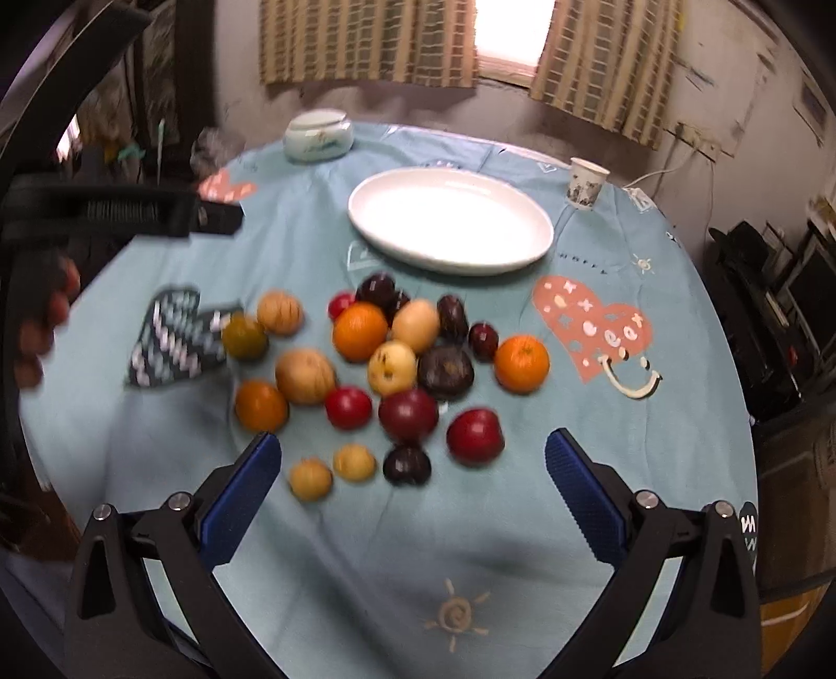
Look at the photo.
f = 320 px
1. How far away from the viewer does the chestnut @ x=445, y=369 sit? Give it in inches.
About 9.4 in
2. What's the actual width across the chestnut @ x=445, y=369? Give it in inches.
About 1.7 in
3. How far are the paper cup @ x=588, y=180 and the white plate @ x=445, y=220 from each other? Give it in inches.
About 10.9 in
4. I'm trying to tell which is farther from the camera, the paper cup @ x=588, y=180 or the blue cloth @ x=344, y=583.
The paper cup
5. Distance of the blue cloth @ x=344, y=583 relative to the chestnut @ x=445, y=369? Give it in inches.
About 6.6 in
